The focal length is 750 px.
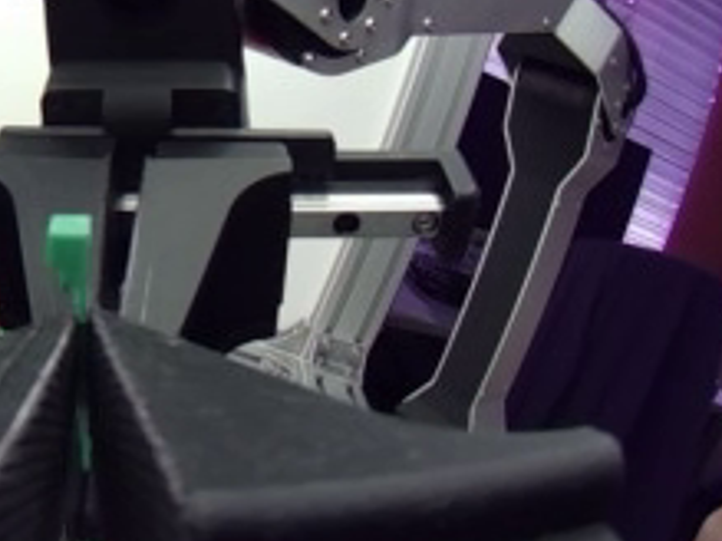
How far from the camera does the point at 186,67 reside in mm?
170

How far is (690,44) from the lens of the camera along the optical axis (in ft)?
9.313

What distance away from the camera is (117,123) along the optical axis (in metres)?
0.160

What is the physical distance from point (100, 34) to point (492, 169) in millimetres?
1915

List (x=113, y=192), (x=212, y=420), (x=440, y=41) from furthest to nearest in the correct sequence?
(x=440, y=41)
(x=113, y=192)
(x=212, y=420)

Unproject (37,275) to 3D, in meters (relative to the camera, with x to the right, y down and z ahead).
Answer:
(-0.059, 0.002, 0.129)

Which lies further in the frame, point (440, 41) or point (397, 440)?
point (440, 41)

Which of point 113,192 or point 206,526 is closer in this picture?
point 206,526

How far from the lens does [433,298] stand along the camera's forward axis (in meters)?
1.688

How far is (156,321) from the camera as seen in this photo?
0.416 ft

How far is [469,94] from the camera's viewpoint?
33.67 inches

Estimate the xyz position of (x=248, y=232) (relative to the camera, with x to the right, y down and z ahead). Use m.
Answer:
(-0.024, -0.008, 0.157)

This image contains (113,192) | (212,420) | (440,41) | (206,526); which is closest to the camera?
(206,526)

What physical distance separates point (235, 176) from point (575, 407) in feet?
3.747

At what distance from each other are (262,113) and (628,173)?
1.555 meters

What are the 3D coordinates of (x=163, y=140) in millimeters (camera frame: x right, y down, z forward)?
(-45, -30, 164)

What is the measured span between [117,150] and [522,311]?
382mm

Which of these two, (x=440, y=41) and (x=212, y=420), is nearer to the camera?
(x=212, y=420)

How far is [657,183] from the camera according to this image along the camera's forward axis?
2989 mm

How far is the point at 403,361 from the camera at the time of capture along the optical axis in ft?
4.907

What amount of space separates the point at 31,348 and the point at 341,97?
2.642 feet

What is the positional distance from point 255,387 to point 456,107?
0.817m

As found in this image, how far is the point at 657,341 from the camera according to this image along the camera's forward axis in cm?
117.7
